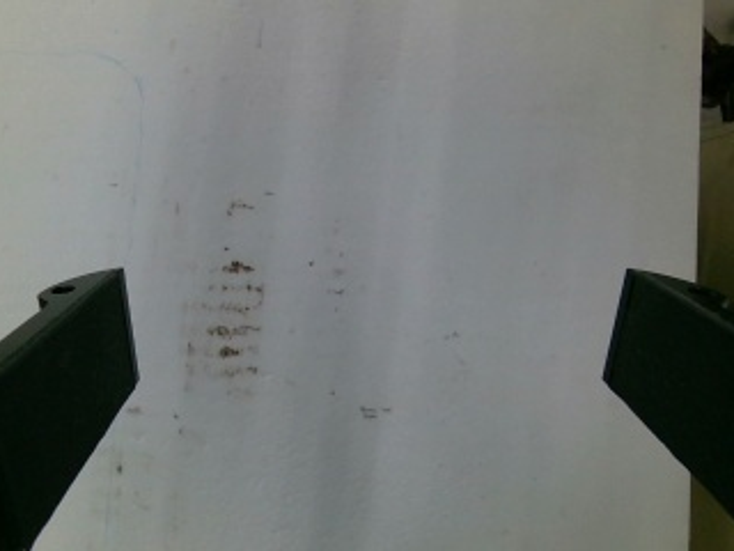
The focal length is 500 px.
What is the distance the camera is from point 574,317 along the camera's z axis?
267 mm

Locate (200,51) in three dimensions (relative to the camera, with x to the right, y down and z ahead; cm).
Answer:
(-9.4, -12.6, 27.3)

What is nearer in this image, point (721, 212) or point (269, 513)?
point (269, 513)

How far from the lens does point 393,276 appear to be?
0.873 feet

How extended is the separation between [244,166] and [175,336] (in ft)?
0.327

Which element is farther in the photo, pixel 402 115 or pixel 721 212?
pixel 721 212

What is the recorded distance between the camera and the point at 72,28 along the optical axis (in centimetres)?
27.3

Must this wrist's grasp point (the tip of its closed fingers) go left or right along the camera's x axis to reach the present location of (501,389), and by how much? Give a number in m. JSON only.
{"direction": "right", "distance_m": 0.069}

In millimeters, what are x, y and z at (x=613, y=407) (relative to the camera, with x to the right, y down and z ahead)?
(125, 67, 264)

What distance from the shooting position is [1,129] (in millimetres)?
268

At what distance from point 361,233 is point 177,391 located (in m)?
0.130

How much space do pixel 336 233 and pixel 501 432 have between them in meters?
0.134

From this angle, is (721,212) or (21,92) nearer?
(21,92)

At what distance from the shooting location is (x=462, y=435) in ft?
0.857

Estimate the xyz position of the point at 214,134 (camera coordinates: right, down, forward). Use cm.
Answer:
(-8.5, -7.8, 27.0)

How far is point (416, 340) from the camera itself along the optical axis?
0.264m

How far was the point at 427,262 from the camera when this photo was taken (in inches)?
10.51

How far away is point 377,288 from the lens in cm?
26.6

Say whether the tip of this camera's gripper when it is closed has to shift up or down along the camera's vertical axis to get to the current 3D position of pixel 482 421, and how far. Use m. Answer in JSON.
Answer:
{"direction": "down", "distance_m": 0.068}

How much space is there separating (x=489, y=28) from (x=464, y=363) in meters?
0.181

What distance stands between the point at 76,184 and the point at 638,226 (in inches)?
12.01

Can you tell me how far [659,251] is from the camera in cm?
27.0

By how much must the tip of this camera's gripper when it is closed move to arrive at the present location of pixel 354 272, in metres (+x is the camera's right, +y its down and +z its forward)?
(-0.007, -0.009, 0.152)

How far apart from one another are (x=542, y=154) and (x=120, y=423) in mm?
268

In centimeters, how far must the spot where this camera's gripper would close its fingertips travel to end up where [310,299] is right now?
15.4
